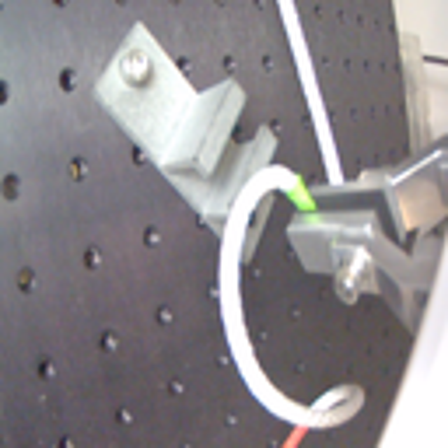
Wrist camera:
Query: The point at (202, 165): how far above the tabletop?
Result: 2.8 centimeters.
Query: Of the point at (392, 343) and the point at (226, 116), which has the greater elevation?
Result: The point at (226, 116).
